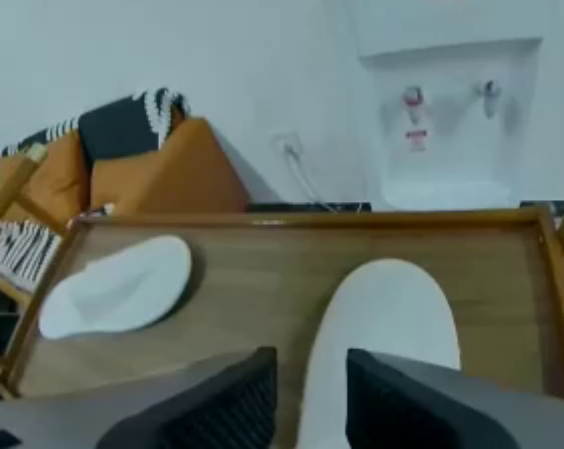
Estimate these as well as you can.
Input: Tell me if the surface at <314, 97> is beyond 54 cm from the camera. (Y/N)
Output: Y.
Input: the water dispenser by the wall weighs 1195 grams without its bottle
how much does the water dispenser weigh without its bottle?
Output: it weighs 1195 grams without its bottle.
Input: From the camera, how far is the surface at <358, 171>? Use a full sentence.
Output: As far as I can tell, the surface at <358, 171> is 92.5 cm from the camera.
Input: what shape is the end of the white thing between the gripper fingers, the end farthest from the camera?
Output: rounded
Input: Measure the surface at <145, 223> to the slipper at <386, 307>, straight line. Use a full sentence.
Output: The Euclidean distance from the surface at <145, 223> to the slipper at <386, 307> measures 31.8 cm.
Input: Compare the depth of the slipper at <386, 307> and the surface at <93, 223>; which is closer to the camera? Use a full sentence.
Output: The nearer to the camera, of the slipper at <386, 307> and the surface at <93, 223>, is the slipper at <386, 307>.
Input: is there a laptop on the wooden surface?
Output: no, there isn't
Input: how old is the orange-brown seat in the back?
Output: can't tell from the photo
